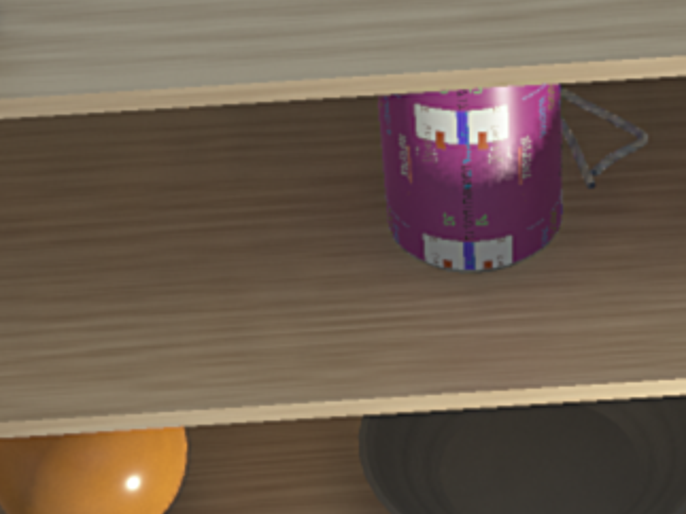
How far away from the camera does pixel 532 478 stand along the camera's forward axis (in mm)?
949

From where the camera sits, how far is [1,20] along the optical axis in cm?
75.4

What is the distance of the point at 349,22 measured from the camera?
2.424 feet

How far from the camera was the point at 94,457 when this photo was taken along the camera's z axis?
35.23 inches

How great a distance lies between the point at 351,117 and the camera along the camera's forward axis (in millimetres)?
931

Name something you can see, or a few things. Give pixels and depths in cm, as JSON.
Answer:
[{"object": "plate", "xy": [542, 474], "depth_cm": 95.0}]

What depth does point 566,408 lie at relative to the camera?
0.980 meters
